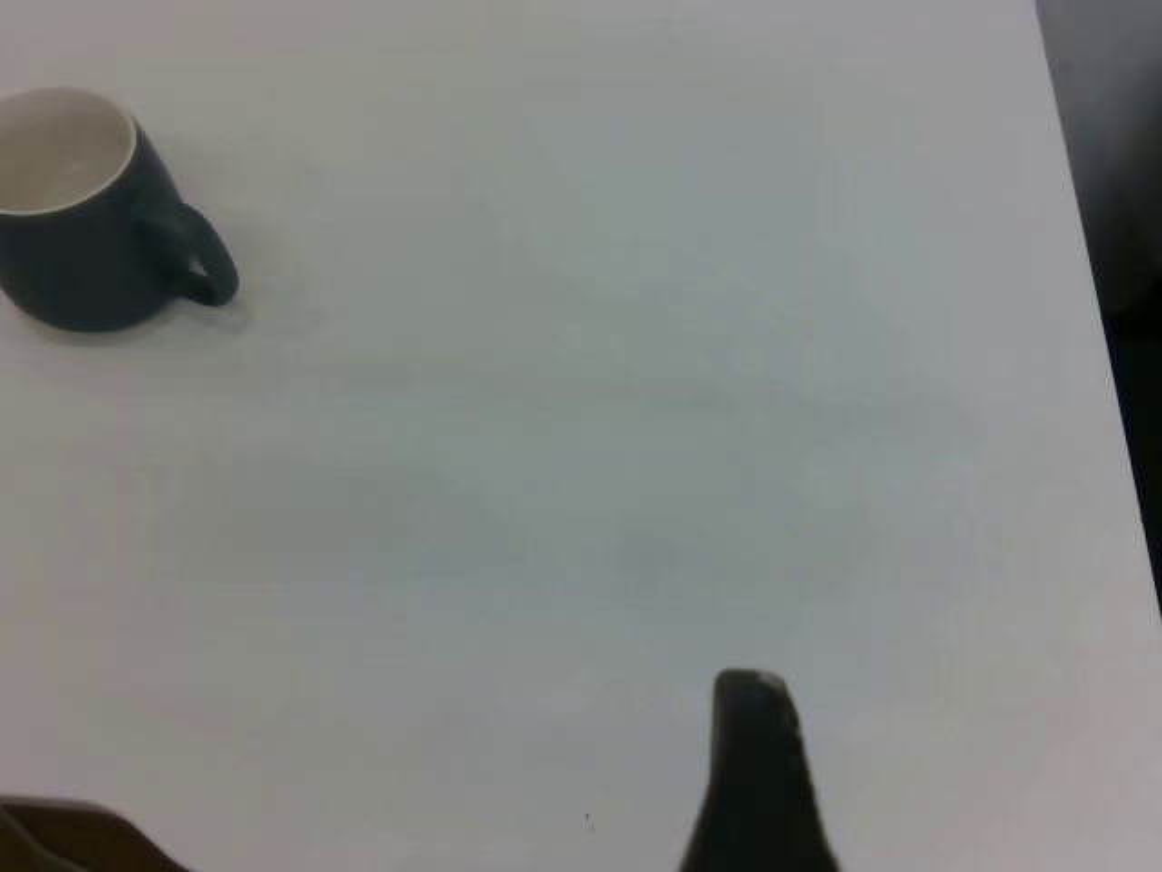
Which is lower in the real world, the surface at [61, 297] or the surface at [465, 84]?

surface at [465, 84]

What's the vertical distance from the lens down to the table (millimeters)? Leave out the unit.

468

